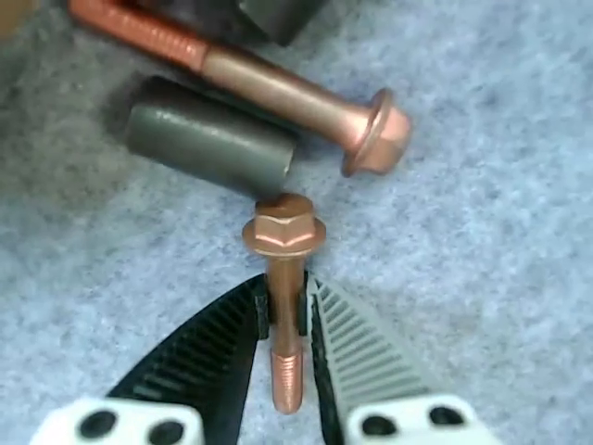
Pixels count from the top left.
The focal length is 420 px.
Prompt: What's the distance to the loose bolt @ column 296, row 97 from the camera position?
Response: Maybe 0.081 meters.

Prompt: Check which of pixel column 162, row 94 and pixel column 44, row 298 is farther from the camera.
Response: Pixel column 44, row 298 is the more distant one.

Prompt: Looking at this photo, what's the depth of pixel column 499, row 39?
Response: 0.083 meters from the camera.

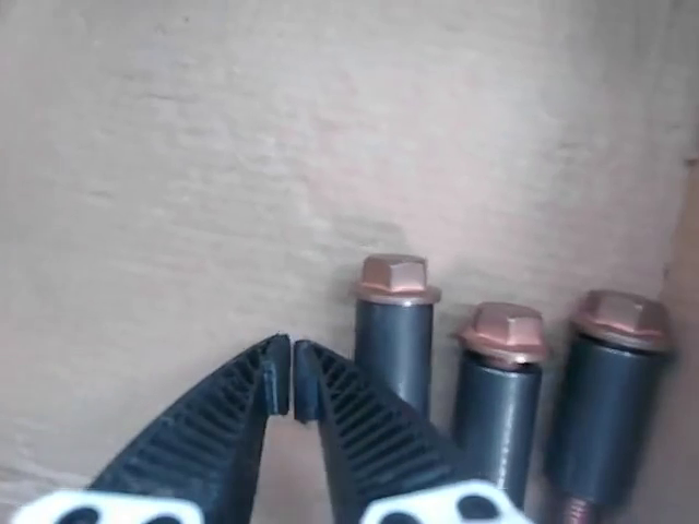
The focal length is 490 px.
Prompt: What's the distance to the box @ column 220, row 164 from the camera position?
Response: Maybe 0.133 meters.

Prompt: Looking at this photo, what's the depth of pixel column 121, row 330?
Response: 0.140 meters from the camera.

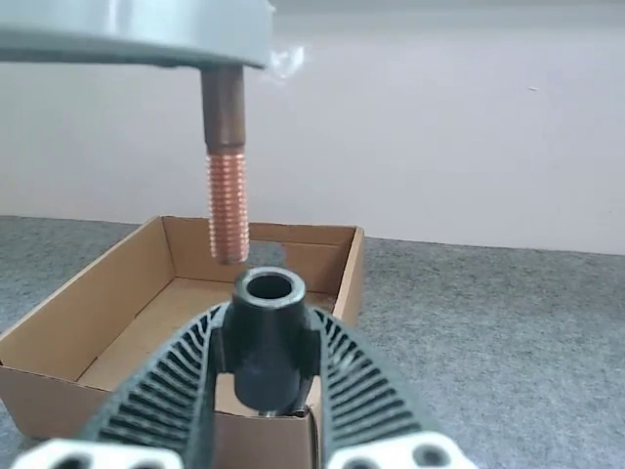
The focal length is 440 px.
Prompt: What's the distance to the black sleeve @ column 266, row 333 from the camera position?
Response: Maybe 0.106 meters.

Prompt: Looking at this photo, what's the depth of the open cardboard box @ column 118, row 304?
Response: 0.340 meters from the camera.

